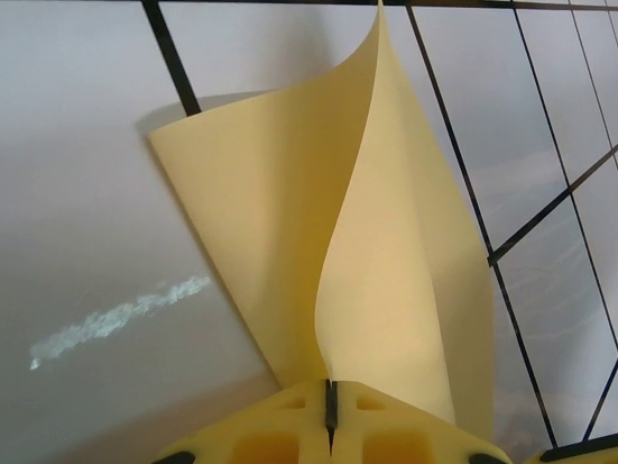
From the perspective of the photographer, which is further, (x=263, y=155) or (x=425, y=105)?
(x=425, y=105)

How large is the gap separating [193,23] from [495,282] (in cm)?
13.3

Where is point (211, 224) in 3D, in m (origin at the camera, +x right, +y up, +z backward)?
(-0.020, 0.002, -0.093)

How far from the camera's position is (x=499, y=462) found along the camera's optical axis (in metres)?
0.060

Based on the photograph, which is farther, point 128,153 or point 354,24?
point 354,24

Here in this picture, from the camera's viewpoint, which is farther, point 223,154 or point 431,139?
point 431,139

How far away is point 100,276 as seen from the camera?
0.079 meters

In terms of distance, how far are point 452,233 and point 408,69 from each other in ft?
0.206

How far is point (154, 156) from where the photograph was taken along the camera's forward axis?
90 mm

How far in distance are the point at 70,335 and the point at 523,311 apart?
0.535 feet

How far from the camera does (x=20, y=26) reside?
7.9 centimetres

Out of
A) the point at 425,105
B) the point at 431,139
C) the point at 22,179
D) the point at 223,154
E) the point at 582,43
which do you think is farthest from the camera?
the point at 582,43

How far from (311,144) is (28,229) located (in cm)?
6.1

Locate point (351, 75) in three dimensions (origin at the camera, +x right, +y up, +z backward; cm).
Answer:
(1.1, 3.9, -11.3)

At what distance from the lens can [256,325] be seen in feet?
0.319

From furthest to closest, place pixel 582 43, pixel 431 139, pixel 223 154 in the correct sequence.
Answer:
pixel 582 43 > pixel 431 139 > pixel 223 154

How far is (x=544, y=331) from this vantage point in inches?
7.30

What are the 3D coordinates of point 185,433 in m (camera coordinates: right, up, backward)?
(-0.023, -0.038, -0.084)

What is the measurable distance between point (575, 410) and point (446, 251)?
0.131m

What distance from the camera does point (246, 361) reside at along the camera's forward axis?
0.310 ft

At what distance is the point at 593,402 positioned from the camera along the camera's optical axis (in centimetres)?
20.7

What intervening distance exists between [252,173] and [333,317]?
3.7 centimetres

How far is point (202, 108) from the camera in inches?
3.88
